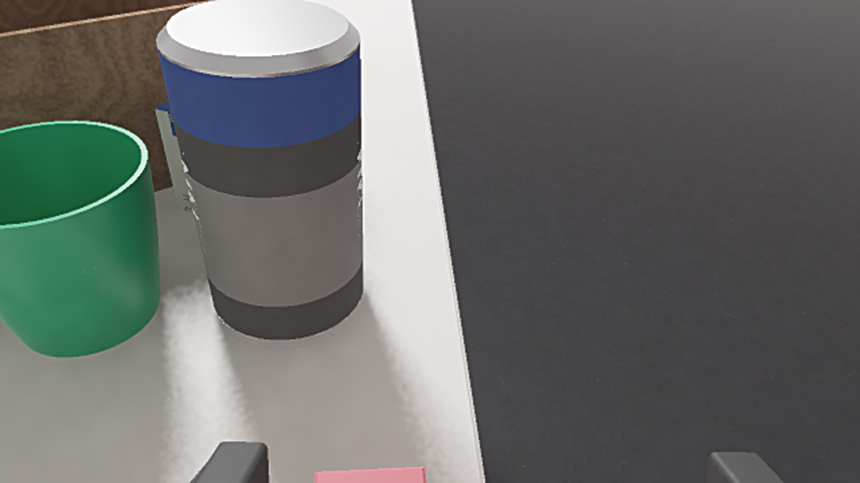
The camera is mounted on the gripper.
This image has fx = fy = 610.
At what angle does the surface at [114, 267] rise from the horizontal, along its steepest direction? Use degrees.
about 83 degrees
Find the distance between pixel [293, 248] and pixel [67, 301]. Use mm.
about 82 mm
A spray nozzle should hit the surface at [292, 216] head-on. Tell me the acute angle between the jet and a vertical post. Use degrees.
about 90 degrees
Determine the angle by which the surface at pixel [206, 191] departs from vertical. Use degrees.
about 0 degrees
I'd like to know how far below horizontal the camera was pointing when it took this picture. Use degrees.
about 38 degrees
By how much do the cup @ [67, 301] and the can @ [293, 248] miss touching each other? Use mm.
about 14 mm
